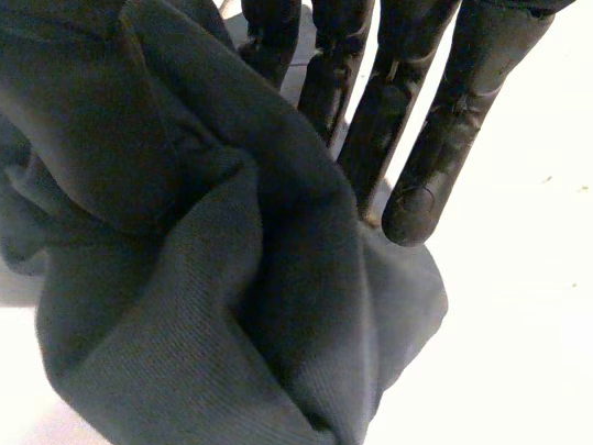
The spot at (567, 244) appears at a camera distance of 54.1cm.
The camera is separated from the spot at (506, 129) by 58.4cm.
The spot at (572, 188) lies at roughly 54.1cm from the camera.
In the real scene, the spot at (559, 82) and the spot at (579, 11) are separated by 8.5cm, point to point.
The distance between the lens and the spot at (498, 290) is 58.1cm.
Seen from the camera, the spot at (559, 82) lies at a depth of 55.3cm.
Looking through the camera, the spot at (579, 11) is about 54.5cm away.
